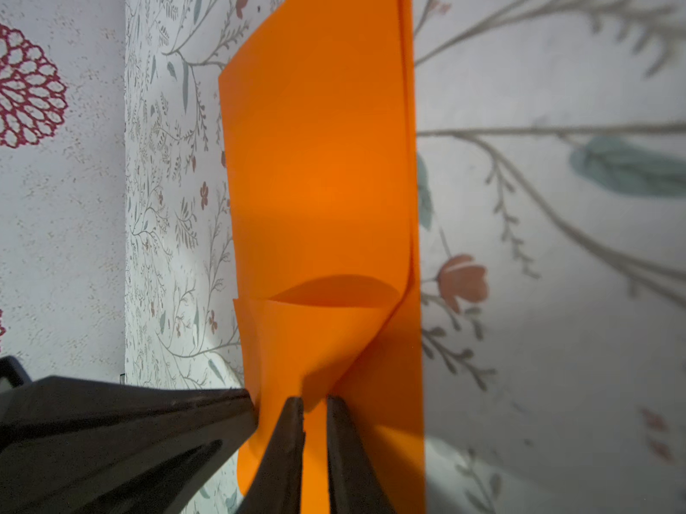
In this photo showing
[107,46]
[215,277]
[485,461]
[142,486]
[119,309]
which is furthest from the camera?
[119,309]

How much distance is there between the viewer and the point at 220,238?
168 millimetres

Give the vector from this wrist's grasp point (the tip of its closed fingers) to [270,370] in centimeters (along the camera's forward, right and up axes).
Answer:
(2.5, -2.1, 0.4)

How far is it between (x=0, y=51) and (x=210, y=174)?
0.52 meters

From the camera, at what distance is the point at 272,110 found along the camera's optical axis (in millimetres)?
114

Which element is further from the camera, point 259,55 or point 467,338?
point 259,55

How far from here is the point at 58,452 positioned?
0.261 feet

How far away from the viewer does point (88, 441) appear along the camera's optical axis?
85mm

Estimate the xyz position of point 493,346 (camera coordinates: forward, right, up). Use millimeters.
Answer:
(65, 32, -18)

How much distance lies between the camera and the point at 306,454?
0.11m

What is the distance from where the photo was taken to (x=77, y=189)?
1.519 feet

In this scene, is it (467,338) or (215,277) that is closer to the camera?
(467,338)

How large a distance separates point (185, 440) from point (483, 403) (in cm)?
9.9

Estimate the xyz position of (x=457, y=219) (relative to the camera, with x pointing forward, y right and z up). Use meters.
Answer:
(0.069, 0.026, 0.008)

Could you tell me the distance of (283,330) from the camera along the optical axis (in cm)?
11.3

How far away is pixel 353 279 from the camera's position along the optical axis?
0.09 metres

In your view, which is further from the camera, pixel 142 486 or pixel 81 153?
pixel 81 153

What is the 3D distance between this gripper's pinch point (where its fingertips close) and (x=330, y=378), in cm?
1.2

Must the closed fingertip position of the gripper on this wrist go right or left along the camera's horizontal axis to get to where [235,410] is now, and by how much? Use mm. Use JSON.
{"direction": "left", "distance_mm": 34}

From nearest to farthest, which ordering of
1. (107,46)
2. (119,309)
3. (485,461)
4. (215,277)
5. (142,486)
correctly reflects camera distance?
(485,461), (142,486), (215,277), (107,46), (119,309)

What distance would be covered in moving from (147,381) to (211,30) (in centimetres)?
37.8

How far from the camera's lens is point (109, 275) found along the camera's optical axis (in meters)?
0.52

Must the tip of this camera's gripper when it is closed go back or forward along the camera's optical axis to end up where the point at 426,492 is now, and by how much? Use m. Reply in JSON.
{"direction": "back", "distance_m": 0.017}

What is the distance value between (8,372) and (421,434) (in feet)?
0.53

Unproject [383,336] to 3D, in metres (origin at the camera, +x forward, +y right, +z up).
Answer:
(0.084, 0.011, -0.021)

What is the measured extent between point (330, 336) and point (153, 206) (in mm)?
302

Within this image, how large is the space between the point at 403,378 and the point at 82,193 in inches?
24.97
